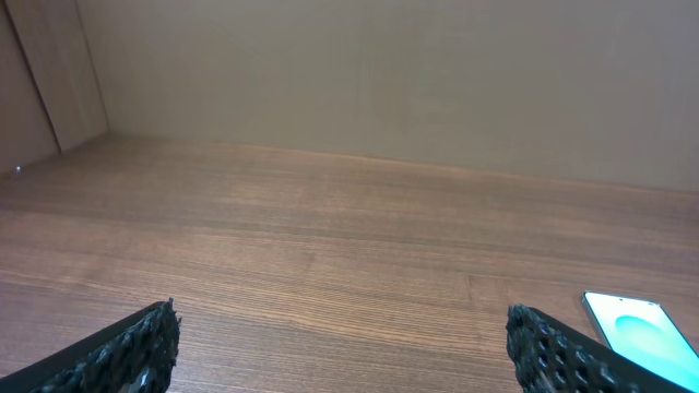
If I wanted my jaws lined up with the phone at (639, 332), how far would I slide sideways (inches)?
Right: 10.0 in
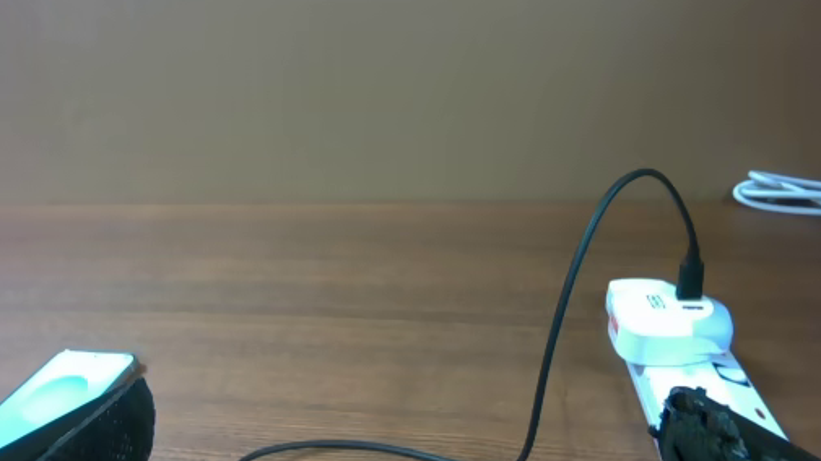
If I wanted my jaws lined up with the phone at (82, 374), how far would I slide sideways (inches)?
Left: 9.2 in
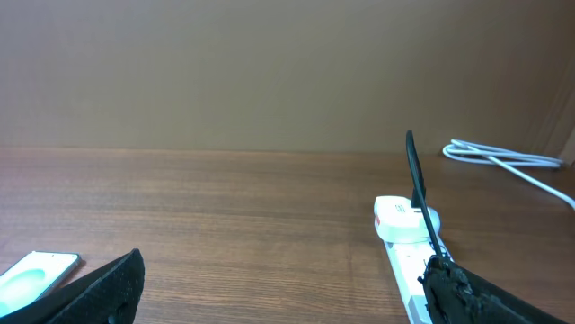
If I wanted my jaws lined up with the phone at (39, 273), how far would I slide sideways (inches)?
Left: 10.7 in
